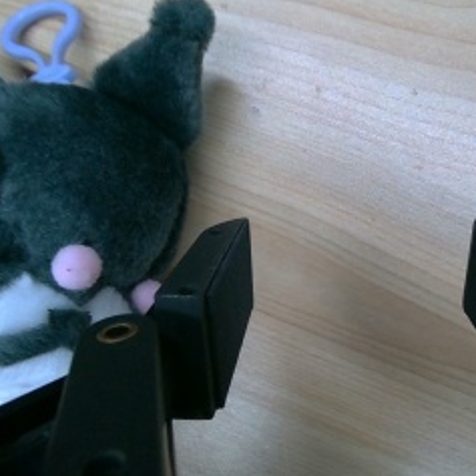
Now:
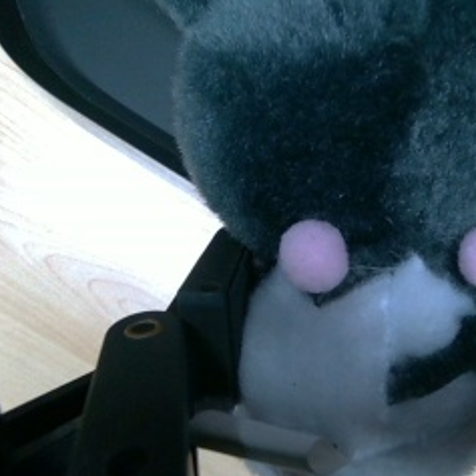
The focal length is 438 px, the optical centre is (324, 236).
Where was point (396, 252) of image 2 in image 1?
moved
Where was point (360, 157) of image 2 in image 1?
moved
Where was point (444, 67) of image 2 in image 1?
moved
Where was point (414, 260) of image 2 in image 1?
moved
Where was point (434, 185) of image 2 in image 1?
moved
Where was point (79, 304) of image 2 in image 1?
out of view
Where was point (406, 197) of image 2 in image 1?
moved
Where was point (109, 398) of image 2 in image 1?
on the gripper
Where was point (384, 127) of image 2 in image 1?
moved
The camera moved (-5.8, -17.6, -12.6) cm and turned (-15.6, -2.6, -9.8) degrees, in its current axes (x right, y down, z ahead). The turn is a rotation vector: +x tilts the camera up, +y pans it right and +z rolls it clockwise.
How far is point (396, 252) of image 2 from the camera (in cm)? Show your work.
Match in image 1: it moved, so can't triangulate
Depth by eye ~ 6.0 cm
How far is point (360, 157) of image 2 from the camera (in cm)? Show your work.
Match in image 1: it moved, so can't triangulate
Depth by eye ~ 5.5 cm
